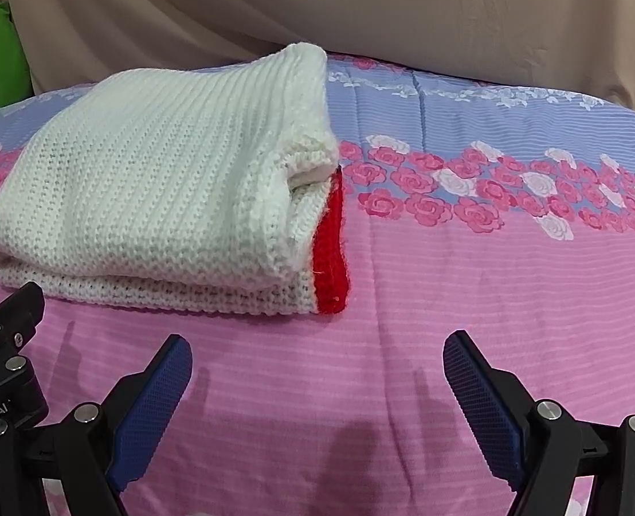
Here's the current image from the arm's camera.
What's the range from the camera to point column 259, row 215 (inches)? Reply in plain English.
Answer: Relative to the camera, point column 259, row 215 sits at a depth of 4.9 inches.
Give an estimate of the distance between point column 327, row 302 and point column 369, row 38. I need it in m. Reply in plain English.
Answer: A straight line from point column 327, row 302 to point column 369, row 38 would be 0.433 meters long.
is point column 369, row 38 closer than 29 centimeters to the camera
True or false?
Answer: false
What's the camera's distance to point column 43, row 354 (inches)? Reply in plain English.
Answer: Point column 43, row 354 appears at a camera distance of 5.3 inches.
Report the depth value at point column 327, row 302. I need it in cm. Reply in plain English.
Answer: Point column 327, row 302 lies at roughly 15.2 centimeters from the camera.
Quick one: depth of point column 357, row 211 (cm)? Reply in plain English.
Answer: Measured from the camera, point column 357, row 211 is 22.5 centimeters away.
